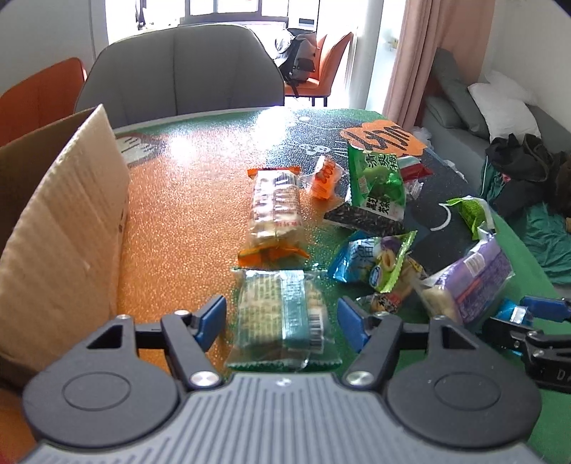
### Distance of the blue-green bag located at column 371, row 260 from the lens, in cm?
roughly 17.0 centimetres

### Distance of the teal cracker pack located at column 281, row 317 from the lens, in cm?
roughly 13.2 centimetres

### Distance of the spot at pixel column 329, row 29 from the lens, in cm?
roughly 162.0 centimetres

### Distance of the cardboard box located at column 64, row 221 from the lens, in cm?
roughly 9.5 centimetres

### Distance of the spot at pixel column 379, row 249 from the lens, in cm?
roughly 16.9 centimetres

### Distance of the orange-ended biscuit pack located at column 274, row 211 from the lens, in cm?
roughly 19.9 centimetres

